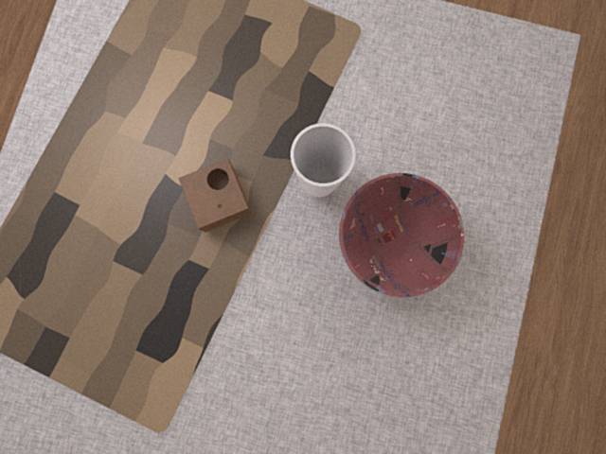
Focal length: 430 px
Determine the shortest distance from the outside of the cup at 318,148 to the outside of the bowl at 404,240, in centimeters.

1.9cm

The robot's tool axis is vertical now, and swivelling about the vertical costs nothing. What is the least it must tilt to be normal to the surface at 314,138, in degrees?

85 degrees

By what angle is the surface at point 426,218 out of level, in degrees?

52 degrees

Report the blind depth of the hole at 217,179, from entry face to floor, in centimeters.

2.7cm

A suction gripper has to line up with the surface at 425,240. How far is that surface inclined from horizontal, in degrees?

47 degrees

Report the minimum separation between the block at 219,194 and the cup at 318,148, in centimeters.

7.1cm

